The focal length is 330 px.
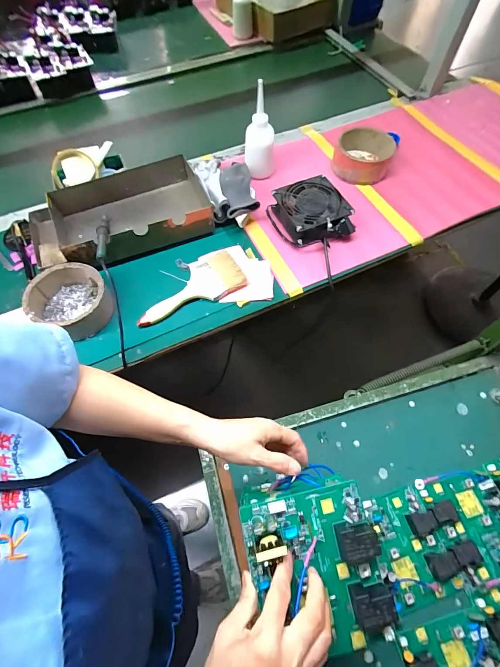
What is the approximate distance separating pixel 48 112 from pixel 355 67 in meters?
0.849

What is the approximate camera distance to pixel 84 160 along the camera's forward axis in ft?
2.069

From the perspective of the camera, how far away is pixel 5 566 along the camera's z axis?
17.8cm

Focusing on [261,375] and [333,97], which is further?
[261,375]

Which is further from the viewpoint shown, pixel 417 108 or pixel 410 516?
pixel 417 108

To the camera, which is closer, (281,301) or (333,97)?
(281,301)

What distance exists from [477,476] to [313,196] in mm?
543

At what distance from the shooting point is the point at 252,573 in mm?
288

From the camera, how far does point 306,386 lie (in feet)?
3.720

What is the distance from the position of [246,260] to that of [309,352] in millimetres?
582

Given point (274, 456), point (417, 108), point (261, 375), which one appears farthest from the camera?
point (261, 375)

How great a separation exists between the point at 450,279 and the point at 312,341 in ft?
2.746

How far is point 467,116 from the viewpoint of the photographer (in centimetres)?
82.0

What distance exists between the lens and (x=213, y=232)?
0.638 meters

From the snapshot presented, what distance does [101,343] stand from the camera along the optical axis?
0.529 meters

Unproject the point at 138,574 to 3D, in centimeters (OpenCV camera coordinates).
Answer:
(-9.1, 19.8, 26.7)

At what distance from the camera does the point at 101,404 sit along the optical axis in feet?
1.144

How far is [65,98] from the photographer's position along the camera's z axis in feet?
2.748

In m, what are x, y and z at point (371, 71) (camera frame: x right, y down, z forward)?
(0.332, -0.718, 0.893)

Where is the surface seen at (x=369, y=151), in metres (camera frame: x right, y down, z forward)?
(0.272, -0.414, 0.740)

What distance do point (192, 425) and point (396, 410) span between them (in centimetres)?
36.9

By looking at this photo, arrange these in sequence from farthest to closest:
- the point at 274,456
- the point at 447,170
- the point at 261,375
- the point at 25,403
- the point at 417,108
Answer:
1. the point at 261,375
2. the point at 417,108
3. the point at 447,170
4. the point at 274,456
5. the point at 25,403

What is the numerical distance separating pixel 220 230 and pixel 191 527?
883 mm
